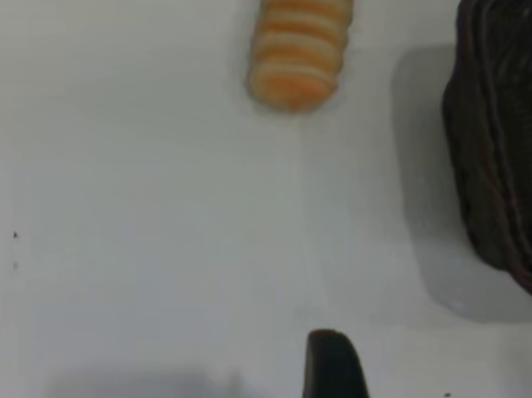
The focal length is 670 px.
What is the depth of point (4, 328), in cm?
43.2
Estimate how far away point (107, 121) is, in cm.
47.1
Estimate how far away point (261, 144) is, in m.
0.474
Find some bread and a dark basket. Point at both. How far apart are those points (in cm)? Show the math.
Bread: at (299, 43), depth: about 45.3 cm
Dark basket: at (486, 107), depth: about 38.7 cm
Gap in the image plane: about 11.3 cm
Depth gap = 45.3 - 38.7 = 6.6 cm
Total distance = sqrt(gap in the image plane^2 + depth gap^2) = sqrt(11.3^2 + 6.6^2) = 13.1 cm
